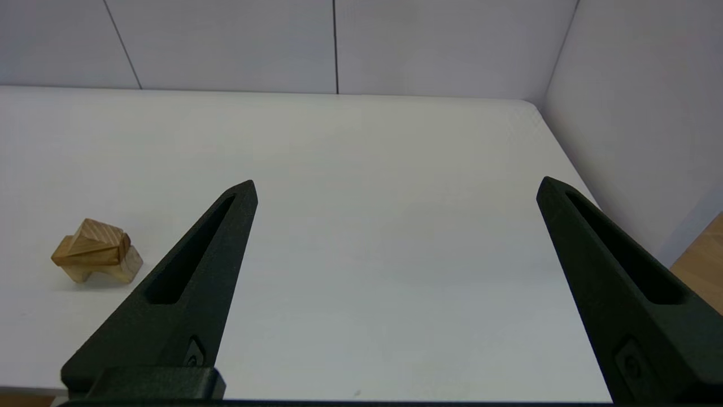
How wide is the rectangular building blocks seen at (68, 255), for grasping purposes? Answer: 6.8 cm
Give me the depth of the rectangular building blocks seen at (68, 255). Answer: 34.7 cm
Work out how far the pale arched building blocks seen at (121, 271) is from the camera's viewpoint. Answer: 36.1 cm
